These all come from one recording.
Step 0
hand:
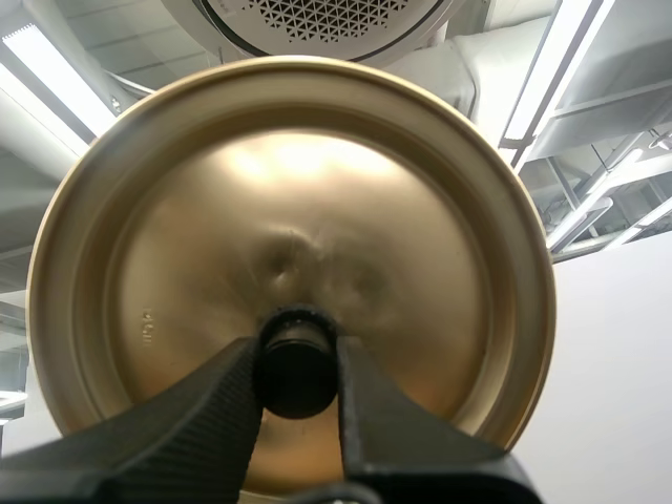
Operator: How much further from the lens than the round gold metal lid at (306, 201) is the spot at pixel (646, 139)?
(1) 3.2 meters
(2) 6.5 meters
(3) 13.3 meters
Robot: 1
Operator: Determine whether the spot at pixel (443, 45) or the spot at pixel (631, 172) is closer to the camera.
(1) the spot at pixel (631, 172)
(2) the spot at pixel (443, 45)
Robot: 2
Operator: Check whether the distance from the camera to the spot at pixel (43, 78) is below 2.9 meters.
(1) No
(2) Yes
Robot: 2
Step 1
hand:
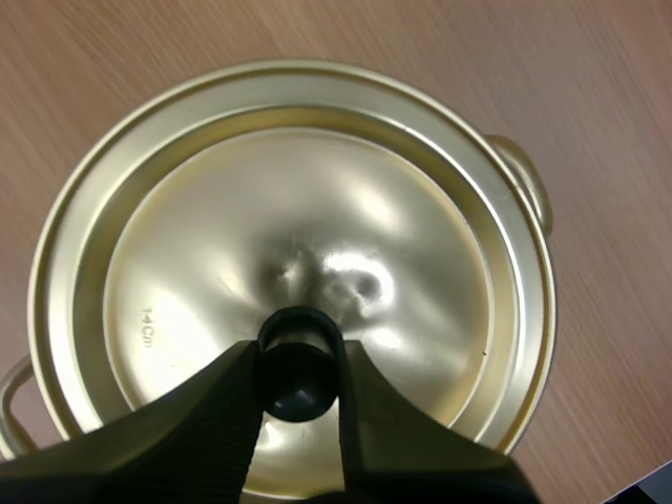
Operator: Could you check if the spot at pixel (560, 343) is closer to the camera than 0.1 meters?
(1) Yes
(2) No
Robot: 2
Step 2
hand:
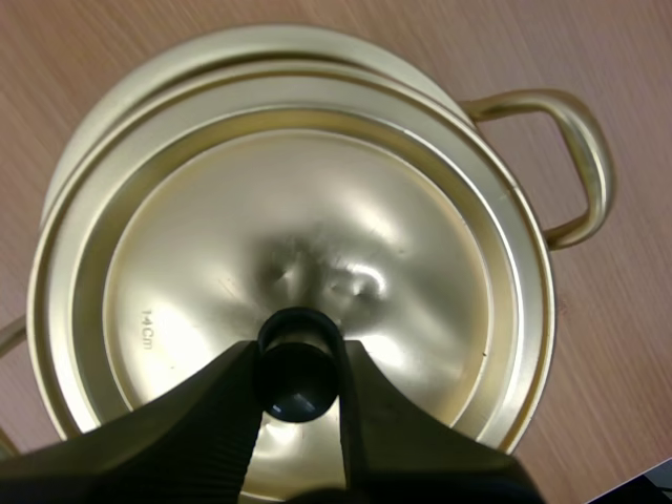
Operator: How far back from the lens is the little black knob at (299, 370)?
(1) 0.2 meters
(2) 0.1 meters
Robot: 2
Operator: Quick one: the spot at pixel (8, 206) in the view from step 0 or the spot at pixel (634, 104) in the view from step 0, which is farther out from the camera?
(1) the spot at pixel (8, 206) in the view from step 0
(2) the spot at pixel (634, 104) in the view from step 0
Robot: 2
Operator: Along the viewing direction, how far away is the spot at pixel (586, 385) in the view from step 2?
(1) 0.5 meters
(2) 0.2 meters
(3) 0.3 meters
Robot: 2
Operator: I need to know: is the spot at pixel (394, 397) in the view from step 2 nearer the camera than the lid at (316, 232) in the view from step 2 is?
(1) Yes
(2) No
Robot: 1
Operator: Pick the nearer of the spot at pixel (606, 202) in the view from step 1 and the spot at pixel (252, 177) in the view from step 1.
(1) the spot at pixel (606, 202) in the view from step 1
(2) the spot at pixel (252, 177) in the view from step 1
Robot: 2
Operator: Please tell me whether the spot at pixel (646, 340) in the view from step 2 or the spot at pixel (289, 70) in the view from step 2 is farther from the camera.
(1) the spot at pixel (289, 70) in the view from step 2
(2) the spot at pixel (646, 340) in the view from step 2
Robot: 2
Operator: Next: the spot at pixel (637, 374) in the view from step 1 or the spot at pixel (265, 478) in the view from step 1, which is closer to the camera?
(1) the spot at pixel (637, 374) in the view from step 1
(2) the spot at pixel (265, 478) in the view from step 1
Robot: 2
